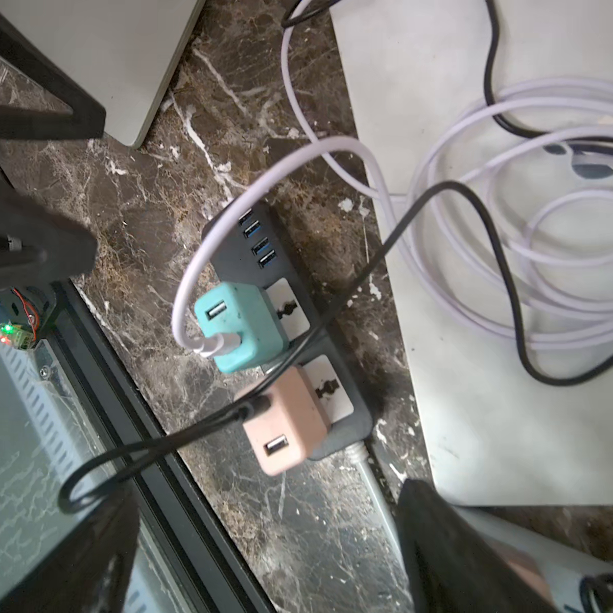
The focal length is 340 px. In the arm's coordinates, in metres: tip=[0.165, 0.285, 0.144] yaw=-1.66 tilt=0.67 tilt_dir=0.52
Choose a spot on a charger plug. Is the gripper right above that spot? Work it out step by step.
Charger plug: at (287, 430)
Where the gripper would land: (349, 418)
Error right in the picture ≈ -0.019 m
Error up in the picture ≈ 0.001 m
Picture right, in the arm's axes = (cos(yaw), sin(yaw)) = (cos(-1.66), sin(-1.66)) = (-0.089, -0.996)
Picture up, in the arm's axes = (-sin(yaw), cos(yaw)) = (0.996, -0.089)
Move = error right × picture right + error up × picture up = -0.019 × (-0.089, -0.996) + 0.001 × (0.996, -0.089) = (0.003, 0.019) m
Goal = tip + move = (0.165, 0.285) + (0.003, 0.019) = (0.168, 0.304) m
Length of the move = √(0.003² + 0.019²) = 0.019 m
Lined up (within 0.02 m)? 0.019 < 0.02, so yes
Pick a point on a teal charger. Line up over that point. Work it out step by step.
Teal charger: at (236, 307)
Where the gripper would land: (349, 418)
Error right in the picture ≈ -0.047 m
Error up in the picture ≈ 0.055 m
Picture right, in the arm's axes = (cos(yaw), sin(yaw)) = (cos(-1.66), sin(-1.66)) = (-0.089, -0.996)
Picture up, in the arm's axes = (-sin(yaw), cos(yaw)) = (0.996, -0.089)
Move = error right × picture right + error up × picture up = -0.047 × (-0.089, -0.996) + 0.055 × (0.996, -0.089) = (0.059, 0.042) m
Goal = tip + move = (0.165, 0.285) + (0.059, 0.042) = (0.224, 0.327) m
Length of the move = √(0.059² + 0.042²) = 0.072 m
Already lined up (within 0.02 m)? 0.072 ≥ 0.02, so no
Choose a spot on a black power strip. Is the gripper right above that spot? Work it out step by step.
Black power strip: at (256, 258)
Where the gripper would land: (349, 418)
Error right in the picture ≈ -0.056 m
Error up in the picture ≈ 0.086 m
Picture right, in the arm's axes = (cos(yaw), sin(yaw)) = (cos(-1.66), sin(-1.66)) = (-0.089, -0.996)
Picture up, in the arm's axes = (-sin(yaw), cos(yaw)) = (0.996, -0.089)
Move = error right × picture right + error up × picture up = -0.056 × (-0.089, -0.996) + 0.086 × (0.996, -0.089) = (0.091, 0.048) m
Goal = tip + move = (0.165, 0.285) + (0.091, 0.048) = (0.256, 0.333) m
Length of the move = √(0.091² + 0.048²) = 0.103 m
Lined up (within 0.02 m)? 0.103 ≥ 0.02, so no
